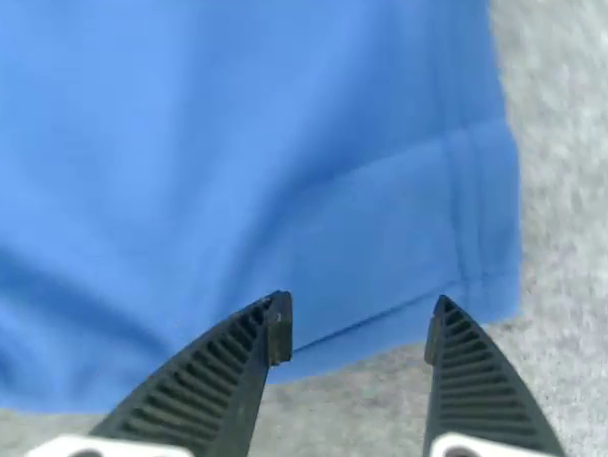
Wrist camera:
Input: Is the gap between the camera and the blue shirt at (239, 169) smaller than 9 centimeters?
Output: nope
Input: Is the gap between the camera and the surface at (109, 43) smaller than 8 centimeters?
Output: nope
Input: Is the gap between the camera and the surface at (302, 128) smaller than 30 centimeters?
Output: yep
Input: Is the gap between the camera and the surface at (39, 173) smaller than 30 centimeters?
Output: yep
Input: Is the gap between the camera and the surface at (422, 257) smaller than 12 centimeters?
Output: nope
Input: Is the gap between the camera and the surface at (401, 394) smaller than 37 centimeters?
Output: yep
